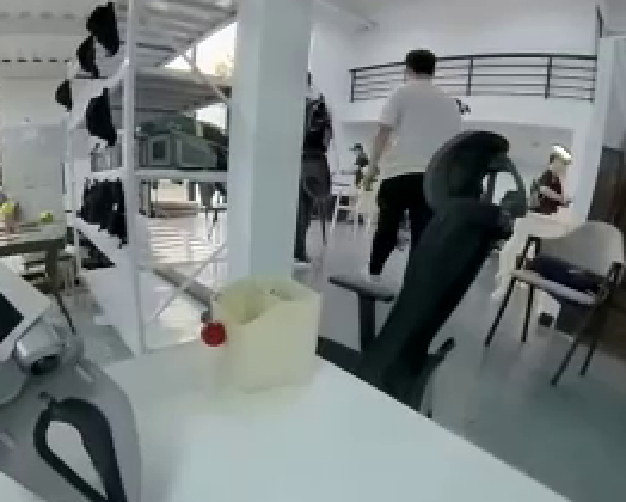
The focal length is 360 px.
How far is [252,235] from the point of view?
1559 millimetres

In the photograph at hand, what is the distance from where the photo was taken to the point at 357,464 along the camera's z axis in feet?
0.907

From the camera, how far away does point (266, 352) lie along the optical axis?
1.244 feet

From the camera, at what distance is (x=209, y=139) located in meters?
1.613

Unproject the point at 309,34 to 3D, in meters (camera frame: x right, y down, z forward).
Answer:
(-0.008, -0.951, 1.556)

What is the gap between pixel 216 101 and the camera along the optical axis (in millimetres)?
2014

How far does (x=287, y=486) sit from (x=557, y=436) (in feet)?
4.593

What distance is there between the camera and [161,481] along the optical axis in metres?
0.230

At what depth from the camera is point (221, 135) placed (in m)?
1.648

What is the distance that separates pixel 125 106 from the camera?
4.403ft

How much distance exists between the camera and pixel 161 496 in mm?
215

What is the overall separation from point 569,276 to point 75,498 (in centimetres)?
194.8

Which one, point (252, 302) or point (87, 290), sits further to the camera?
point (87, 290)

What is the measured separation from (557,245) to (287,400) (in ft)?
6.548

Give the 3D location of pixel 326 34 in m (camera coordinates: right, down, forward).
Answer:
(0.280, -4.227, 6.923)

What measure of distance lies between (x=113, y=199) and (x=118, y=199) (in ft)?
0.147

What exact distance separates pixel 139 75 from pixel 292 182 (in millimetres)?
786

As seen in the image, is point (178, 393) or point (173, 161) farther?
point (173, 161)

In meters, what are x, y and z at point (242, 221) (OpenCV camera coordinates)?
(-0.303, -0.135, 1.581)

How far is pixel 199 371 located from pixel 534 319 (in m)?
2.791

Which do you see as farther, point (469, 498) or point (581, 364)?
point (581, 364)

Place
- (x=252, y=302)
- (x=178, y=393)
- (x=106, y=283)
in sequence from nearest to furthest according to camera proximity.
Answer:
(x=178, y=393) < (x=252, y=302) < (x=106, y=283)

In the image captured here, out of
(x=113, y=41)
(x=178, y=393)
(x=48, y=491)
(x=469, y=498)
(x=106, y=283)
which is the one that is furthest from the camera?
(x=106, y=283)
